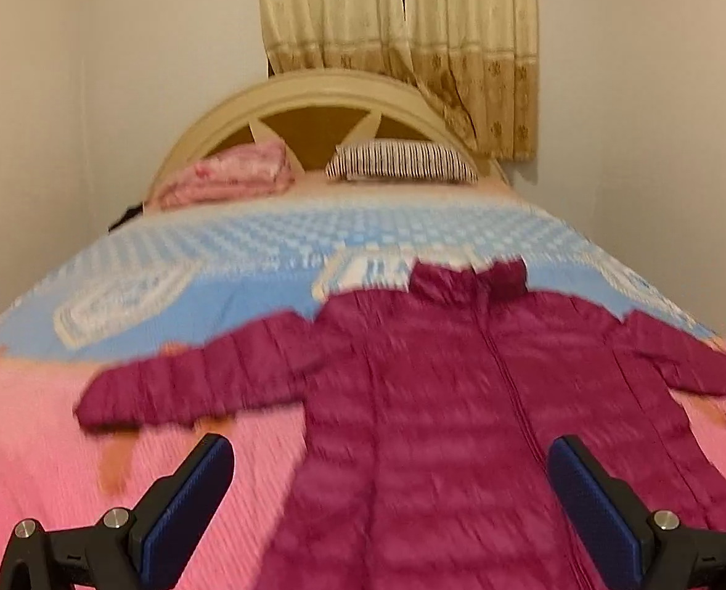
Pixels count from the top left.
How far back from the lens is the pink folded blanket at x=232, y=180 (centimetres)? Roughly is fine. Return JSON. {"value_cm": 139}
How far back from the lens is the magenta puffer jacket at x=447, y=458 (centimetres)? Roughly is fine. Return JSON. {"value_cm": 28}
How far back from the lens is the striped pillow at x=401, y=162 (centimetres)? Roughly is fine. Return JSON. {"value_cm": 152}
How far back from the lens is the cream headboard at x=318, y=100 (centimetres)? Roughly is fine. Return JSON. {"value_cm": 165}
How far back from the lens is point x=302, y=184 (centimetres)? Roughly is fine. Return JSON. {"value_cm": 156}
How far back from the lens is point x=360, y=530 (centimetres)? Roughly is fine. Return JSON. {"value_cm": 23}
